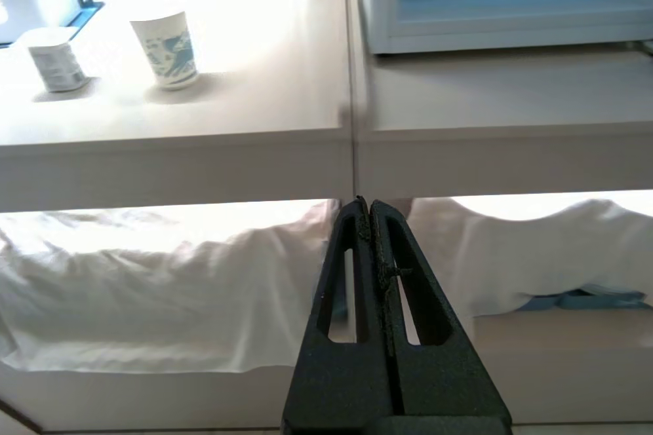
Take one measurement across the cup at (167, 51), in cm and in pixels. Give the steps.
Real span ≈ 5.3 cm
Edges: (146, 56), (191, 46)
Span in pixels = √((191 - 146)² + (56 - 46)²) = 46 px
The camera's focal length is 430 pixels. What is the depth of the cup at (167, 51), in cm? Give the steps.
Distance from the camera = focal length × real span / span in pixels = 430 × 5.3 / 46 = 49.5 cm
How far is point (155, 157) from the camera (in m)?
0.470
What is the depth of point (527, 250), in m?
0.735
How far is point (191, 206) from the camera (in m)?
0.823
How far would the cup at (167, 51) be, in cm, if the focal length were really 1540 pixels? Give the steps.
Distance from the camera = focal length × real span / span in pixels = 1540 × 5.3 / 46 = 177.4 cm
